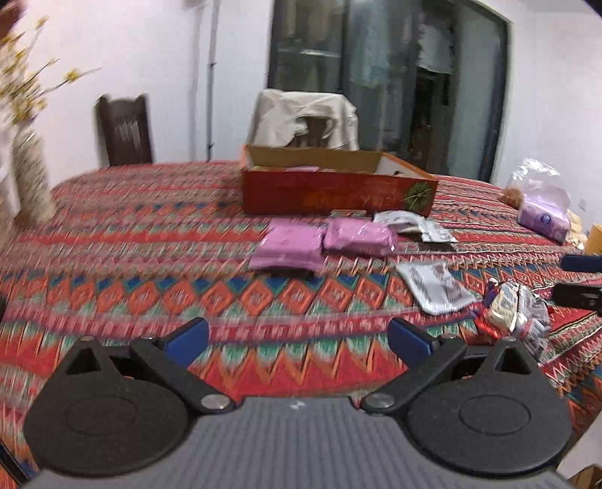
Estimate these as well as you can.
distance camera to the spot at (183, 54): 128.7 cm.
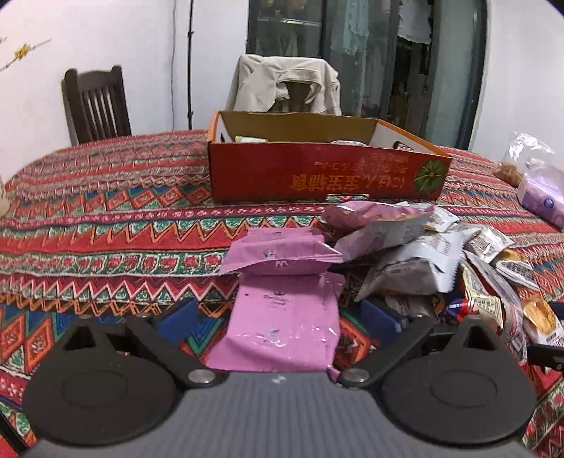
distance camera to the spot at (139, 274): 18.5 cm.
